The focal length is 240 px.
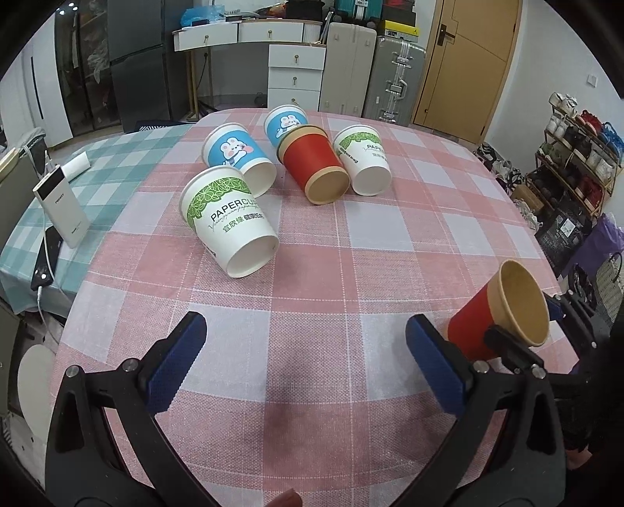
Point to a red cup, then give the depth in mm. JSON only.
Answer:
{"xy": [316, 168], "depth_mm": 286}

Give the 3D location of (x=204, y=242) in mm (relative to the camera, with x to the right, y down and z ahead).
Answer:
(-99, -6, 221)

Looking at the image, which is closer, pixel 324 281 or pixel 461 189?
pixel 324 281

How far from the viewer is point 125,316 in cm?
19.6

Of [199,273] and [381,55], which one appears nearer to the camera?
[199,273]

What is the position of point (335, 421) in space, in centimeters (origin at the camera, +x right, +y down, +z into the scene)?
(2.5, 14.3, 16.2)

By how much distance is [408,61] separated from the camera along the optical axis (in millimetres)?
1231

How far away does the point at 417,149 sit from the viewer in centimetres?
50.0

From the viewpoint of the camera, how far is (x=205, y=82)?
5.905 ft

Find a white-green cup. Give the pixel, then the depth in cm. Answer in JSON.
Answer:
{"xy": [230, 222], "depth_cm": 20.5}

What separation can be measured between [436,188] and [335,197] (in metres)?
0.222

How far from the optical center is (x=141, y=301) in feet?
0.689

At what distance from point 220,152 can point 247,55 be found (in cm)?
214.9

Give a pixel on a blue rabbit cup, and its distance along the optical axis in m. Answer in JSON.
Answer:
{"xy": [238, 160], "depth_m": 0.280}

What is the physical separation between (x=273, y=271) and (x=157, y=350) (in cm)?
18.0

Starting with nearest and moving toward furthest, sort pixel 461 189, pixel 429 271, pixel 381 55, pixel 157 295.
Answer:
pixel 157 295 < pixel 429 271 < pixel 461 189 < pixel 381 55

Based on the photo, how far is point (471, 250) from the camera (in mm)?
303

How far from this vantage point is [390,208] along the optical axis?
0.339 meters

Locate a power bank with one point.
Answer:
(62, 211)

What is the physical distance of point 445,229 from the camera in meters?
0.325

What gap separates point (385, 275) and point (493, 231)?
27.2 cm
